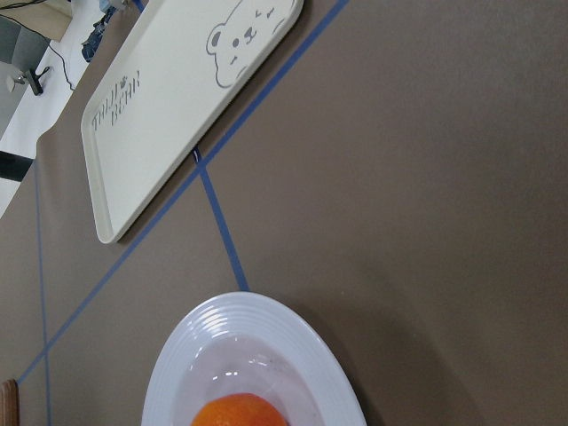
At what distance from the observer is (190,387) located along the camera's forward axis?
0.329m

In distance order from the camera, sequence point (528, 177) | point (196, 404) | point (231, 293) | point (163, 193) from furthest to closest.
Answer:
point (163, 193)
point (196, 404)
point (231, 293)
point (528, 177)

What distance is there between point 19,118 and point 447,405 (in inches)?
61.98

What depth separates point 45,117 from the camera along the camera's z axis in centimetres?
118.0

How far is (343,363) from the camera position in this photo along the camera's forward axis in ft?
0.889

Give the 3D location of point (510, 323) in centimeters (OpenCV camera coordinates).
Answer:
(11.6, 5.7, 21.0)

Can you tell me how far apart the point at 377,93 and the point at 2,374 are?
775 millimetres

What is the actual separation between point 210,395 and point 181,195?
20.2 centimetres

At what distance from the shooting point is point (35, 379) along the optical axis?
1.958 feet

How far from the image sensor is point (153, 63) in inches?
20.99

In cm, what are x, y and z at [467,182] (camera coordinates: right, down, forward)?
(10.6, -1.7, 23.9)

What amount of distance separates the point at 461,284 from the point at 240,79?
266 millimetres

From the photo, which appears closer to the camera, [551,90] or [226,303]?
[551,90]

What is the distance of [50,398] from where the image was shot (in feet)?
1.815

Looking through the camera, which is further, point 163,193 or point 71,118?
point 71,118

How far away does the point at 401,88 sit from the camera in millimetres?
280

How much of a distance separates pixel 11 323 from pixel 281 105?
660mm

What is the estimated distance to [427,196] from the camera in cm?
25.3

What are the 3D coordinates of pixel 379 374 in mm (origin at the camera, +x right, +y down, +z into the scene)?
(58, 100, 252)

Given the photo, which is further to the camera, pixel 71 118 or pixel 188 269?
pixel 71 118

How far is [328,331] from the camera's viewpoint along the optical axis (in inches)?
11.11

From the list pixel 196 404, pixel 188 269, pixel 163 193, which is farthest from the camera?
pixel 163 193

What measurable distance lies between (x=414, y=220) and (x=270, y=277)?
0.126m
